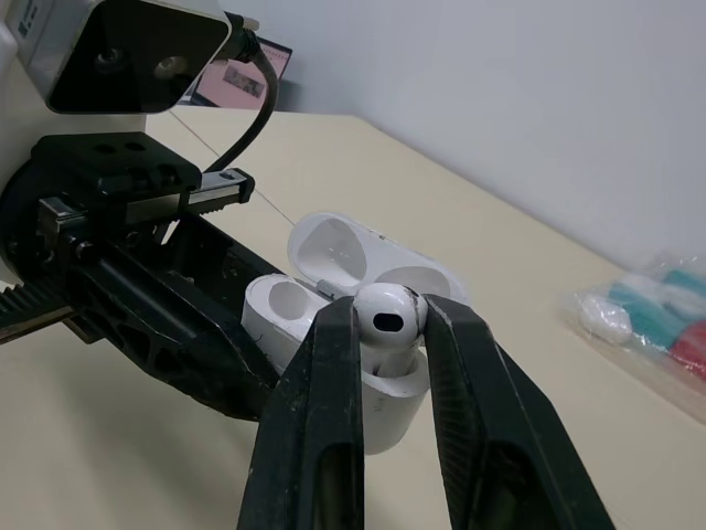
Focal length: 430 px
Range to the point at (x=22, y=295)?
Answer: around 11.5 centimeters
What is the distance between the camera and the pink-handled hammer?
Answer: No pink-handled hammer in view, so I can't say.
